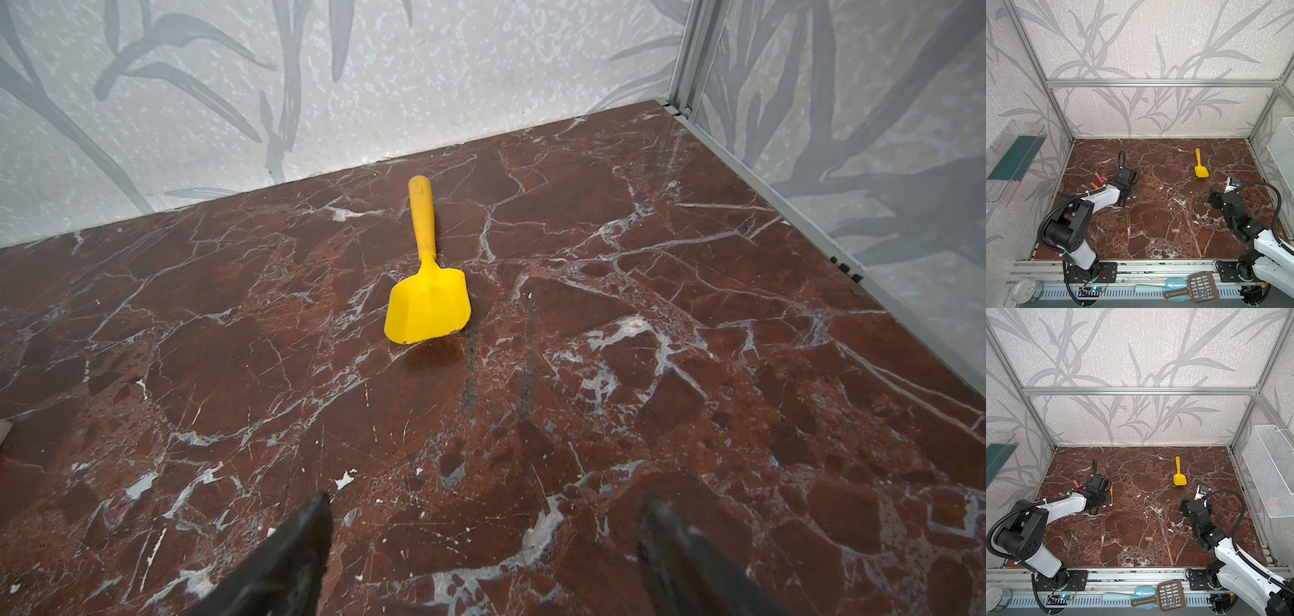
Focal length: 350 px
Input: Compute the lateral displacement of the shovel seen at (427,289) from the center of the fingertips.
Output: 45mm left
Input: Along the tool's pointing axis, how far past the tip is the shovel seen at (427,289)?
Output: 227mm
